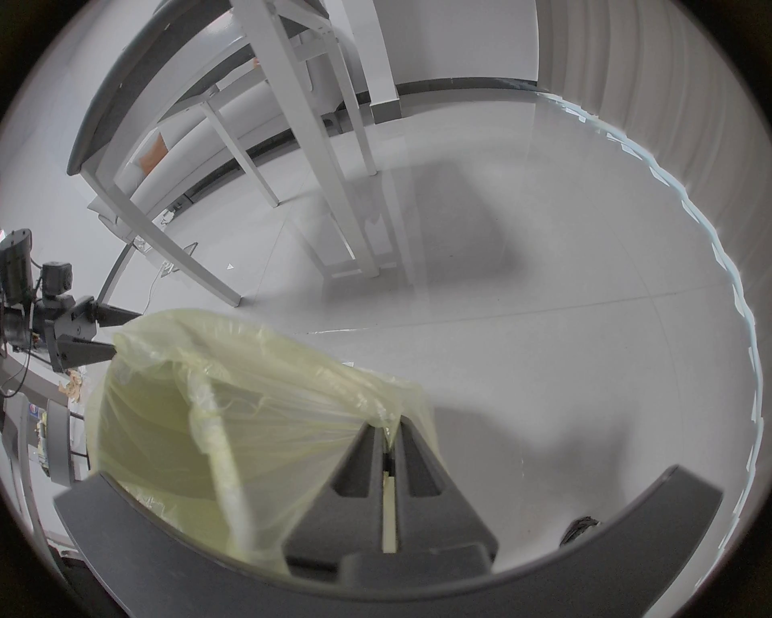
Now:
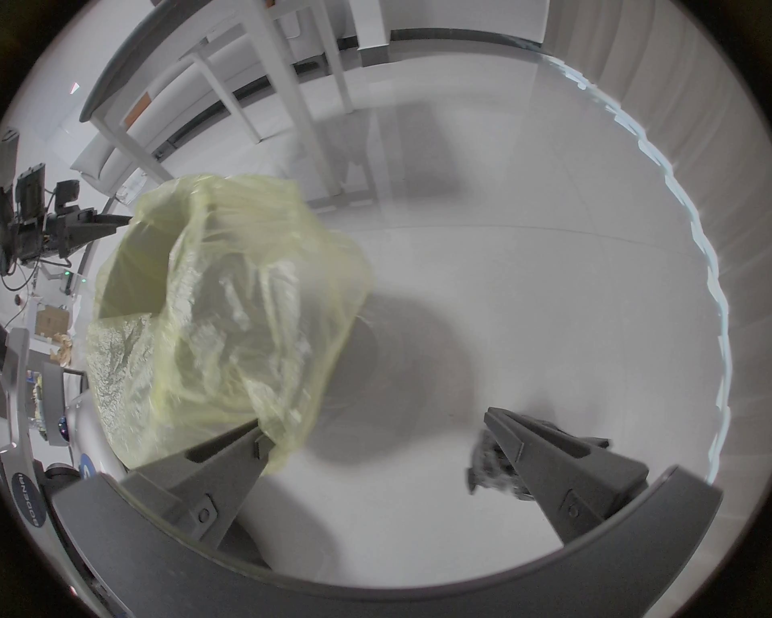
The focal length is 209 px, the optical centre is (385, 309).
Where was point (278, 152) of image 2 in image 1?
[300, 219]
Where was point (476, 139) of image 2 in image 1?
[516, 201]
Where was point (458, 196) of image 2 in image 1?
[515, 275]
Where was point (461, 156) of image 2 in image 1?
[507, 224]
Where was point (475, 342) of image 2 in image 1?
[551, 453]
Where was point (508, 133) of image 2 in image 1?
[545, 190]
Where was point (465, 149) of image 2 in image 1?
[508, 215]
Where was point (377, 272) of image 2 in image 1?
[437, 380]
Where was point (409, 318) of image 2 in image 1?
[479, 436]
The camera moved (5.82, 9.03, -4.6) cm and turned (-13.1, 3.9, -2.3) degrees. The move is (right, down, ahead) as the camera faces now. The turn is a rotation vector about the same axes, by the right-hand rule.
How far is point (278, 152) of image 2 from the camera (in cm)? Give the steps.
Match in image 1: (300, 219)
Lens distortion: too large to triangulate
Estimated depth ≈ 47.5 cm
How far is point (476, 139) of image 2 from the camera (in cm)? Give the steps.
Match in image 1: (516, 201)
Lens distortion: too large to triangulate
Estimated depth ≈ 37.4 cm
